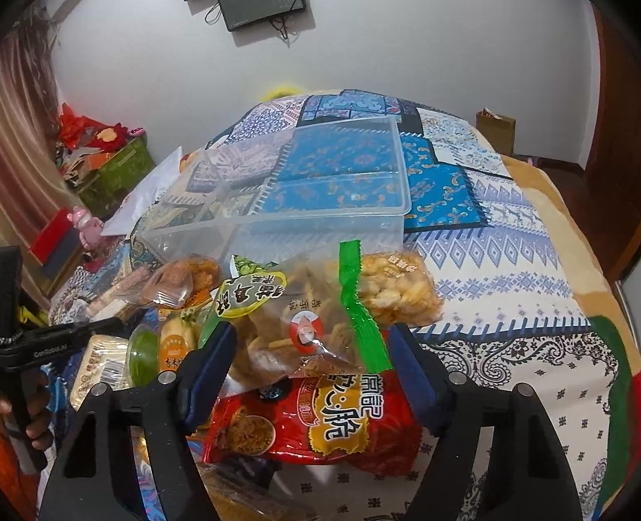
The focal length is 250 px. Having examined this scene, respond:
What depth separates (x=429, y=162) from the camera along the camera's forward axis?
0.288 m

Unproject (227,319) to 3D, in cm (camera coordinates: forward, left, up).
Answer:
(10.6, 4.1, -2.6)

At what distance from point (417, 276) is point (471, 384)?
95 millimetres

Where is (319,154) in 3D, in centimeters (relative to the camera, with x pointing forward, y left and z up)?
(35.0, 0.1, 15.5)

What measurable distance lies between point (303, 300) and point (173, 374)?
0.061 m

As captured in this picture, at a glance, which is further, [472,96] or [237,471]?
[472,96]

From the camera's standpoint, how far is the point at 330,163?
0.329m

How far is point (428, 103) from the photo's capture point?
3.585ft

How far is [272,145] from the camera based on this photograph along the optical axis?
420 millimetres

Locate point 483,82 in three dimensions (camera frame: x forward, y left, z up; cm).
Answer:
(91.0, -90.1, 96.5)

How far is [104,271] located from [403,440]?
1.683ft

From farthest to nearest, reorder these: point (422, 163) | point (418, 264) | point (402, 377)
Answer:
1. point (422, 163)
2. point (418, 264)
3. point (402, 377)

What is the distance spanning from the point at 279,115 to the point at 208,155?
165 millimetres

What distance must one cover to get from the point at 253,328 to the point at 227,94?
1.471 metres

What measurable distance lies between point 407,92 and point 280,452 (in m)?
1.452

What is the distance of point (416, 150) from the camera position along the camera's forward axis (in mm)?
307

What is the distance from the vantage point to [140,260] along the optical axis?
0.317 metres

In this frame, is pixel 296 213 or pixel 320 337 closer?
pixel 320 337

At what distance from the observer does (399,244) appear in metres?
0.171

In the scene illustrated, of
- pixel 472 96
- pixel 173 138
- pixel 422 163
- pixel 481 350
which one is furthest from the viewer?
pixel 173 138

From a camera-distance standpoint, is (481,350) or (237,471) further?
(481,350)

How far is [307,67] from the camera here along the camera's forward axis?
1.016 metres

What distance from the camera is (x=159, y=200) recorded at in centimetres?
37.8
